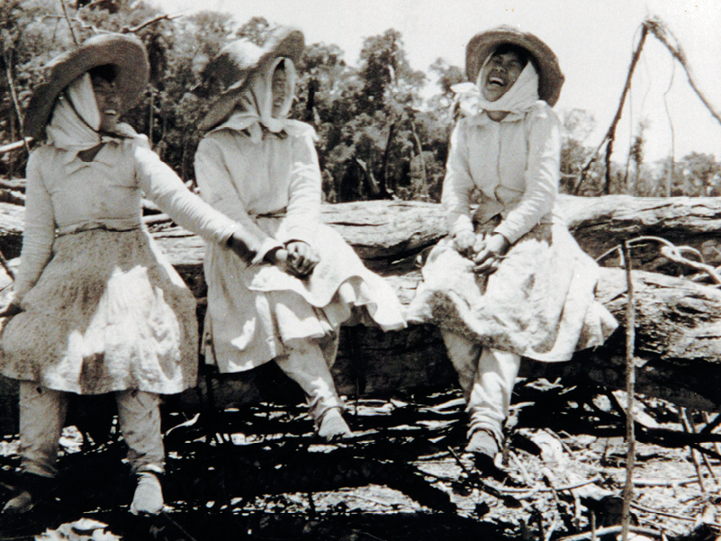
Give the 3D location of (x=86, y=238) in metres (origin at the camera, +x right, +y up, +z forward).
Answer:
(-1.37, 0.16, 3.46)

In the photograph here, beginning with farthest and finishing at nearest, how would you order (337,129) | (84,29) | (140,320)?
(337,129), (84,29), (140,320)

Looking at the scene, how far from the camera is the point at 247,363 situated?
11.0 ft

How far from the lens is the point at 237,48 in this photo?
144 inches

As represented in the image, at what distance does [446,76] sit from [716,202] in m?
4.97

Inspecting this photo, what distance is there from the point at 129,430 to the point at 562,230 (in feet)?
8.10

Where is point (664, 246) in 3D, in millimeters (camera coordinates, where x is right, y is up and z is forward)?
(1973, 158, 4750)

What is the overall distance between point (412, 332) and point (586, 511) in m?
2.19

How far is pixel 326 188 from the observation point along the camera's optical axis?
10.1 metres

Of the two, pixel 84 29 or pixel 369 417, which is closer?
pixel 369 417

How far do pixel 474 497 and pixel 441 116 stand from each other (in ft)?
21.5

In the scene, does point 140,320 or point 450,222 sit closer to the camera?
point 140,320

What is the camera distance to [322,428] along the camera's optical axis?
3201mm

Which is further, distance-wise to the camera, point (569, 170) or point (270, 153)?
point (569, 170)

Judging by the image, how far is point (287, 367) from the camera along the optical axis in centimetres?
338

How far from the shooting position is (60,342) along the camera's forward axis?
3141mm

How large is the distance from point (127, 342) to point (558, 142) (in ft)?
8.12

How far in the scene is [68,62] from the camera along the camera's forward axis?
11.0 ft

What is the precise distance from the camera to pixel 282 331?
3.32m

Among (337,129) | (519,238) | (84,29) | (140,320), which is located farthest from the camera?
(337,129)

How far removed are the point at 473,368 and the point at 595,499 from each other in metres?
1.69

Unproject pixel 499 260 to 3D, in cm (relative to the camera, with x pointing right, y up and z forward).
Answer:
(72, 5, 374)

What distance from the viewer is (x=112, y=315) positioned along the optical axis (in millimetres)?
3232
